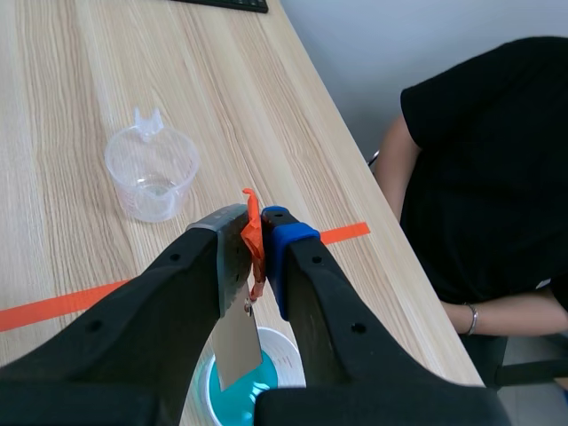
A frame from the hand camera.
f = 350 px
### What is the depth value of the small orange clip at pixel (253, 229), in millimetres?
115 mm

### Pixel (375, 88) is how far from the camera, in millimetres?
925 mm

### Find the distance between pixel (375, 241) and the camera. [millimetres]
534 mm

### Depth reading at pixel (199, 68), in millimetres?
568 mm

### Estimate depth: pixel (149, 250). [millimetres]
405 mm

